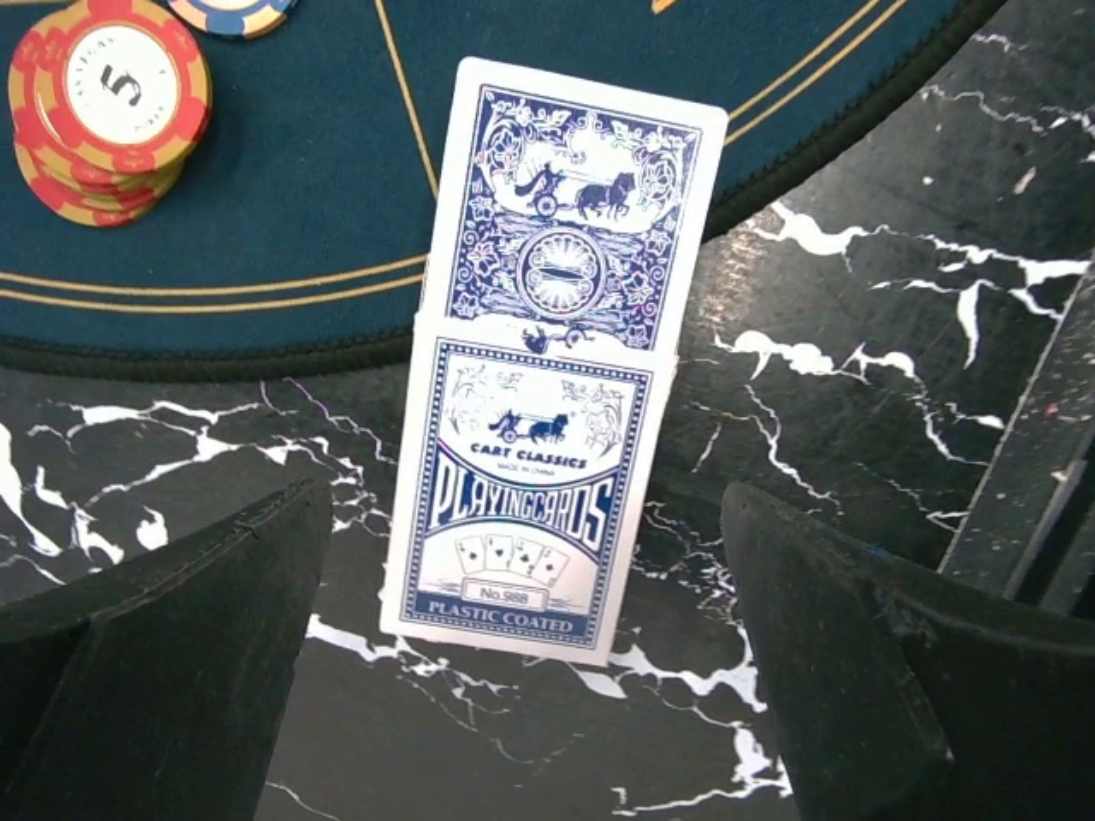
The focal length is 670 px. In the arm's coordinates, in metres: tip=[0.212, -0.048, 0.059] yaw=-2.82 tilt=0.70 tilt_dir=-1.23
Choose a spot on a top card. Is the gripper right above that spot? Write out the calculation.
Top card: pixel (579, 180)
Going straight down, the gripper lands at: (528, 469)
Error right in the image: about 0.011 m
Error up in the image: about 0.071 m
Image right, in the arm's axes = (cos(yaw), sin(yaw)) = (cos(-2.82), sin(-2.82)) = (-0.949, -0.316)
Image up, in the arm's axes = (-sin(yaw), cos(yaw)) = (0.316, -0.949)
Move = error right * image right + error up * image up = 0.011 * (-0.949, -0.316) + 0.071 * (0.316, -0.949) = (0.012, -0.071) m
New position = tip + move = (0.212, -0.048) + (0.012, -0.071) = (0.224, -0.119) m
Distance to move = sqrt(0.012^2 + (-0.071)^2) = 0.072 m
Lined up (within 0.02 m)? 0.072 >= 0.02, so no
